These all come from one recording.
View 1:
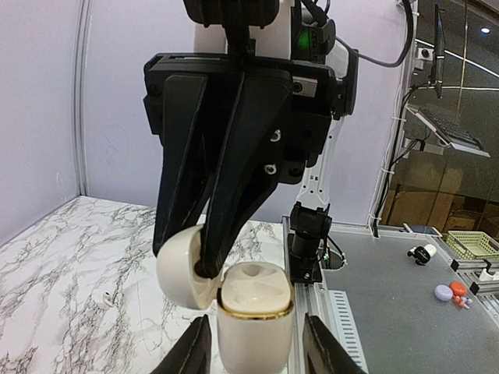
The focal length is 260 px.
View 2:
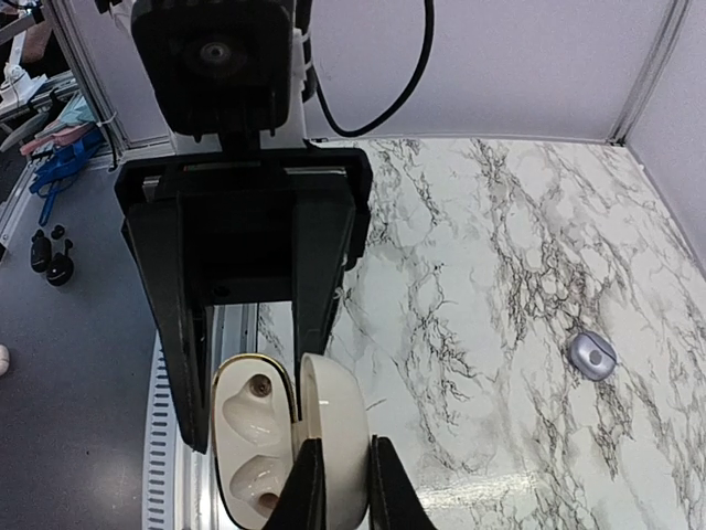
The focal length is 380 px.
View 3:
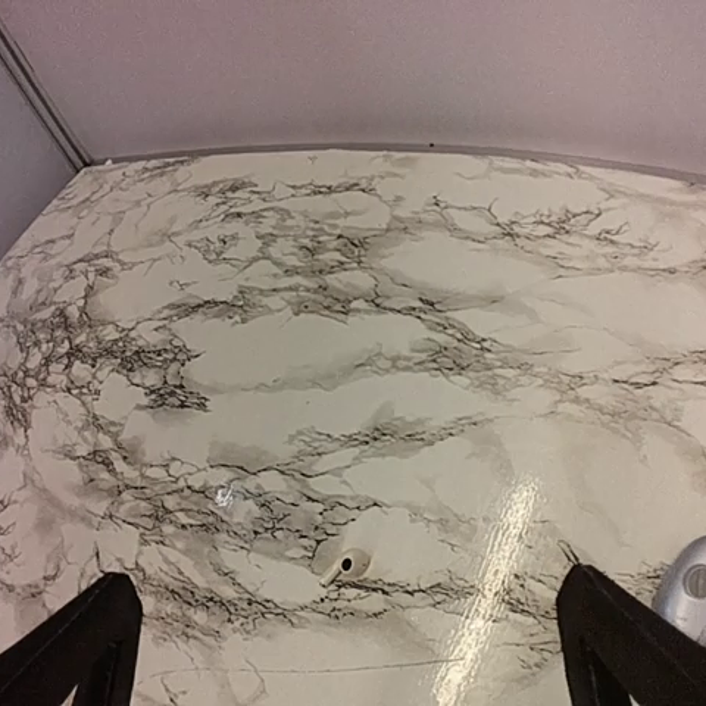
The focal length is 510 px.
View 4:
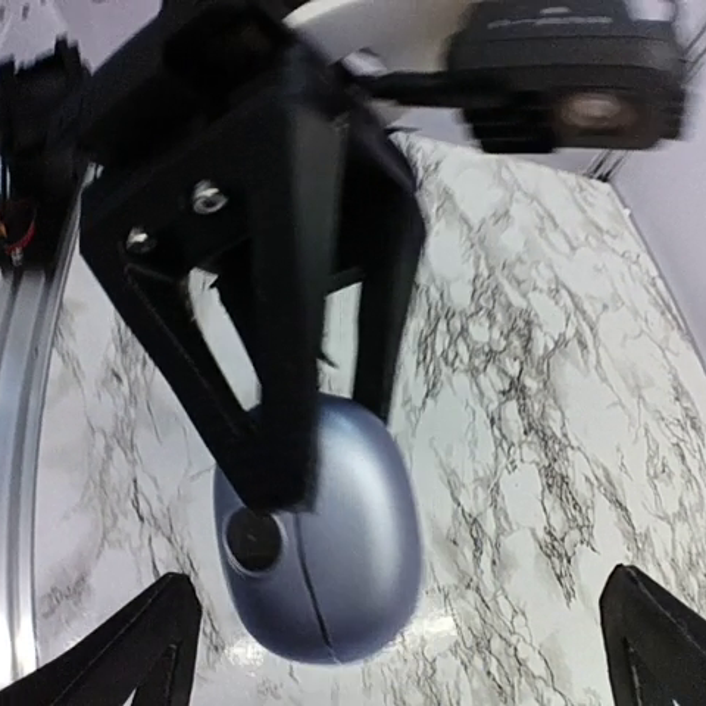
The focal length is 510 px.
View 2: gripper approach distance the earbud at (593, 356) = 21.2 cm
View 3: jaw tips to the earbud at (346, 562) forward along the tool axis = 12.8 cm
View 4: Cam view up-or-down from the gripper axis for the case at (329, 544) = up
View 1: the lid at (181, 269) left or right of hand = left
